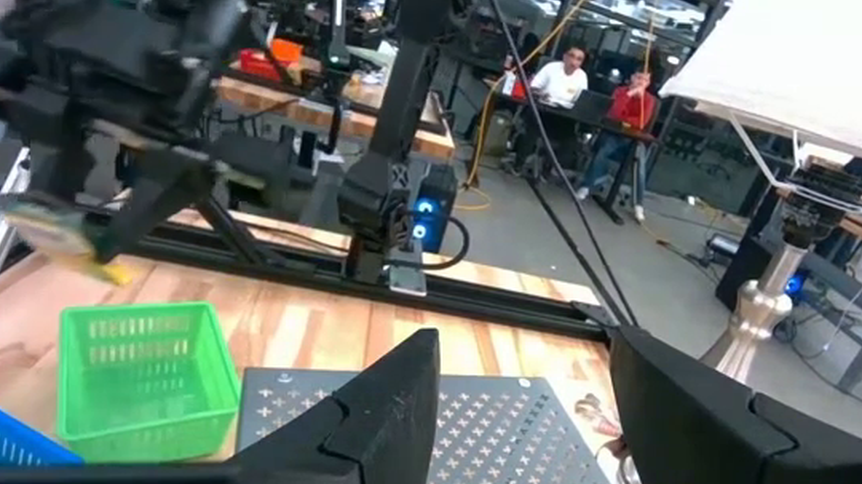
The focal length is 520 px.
What lateral offset do the fingertips have to make up to be aligned with the blue bin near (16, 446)? (in cm) Number only. Positive means right. -29.3
With 20 cm more along my pointing direction, would I still be short of the blue bin? (Y/N) N
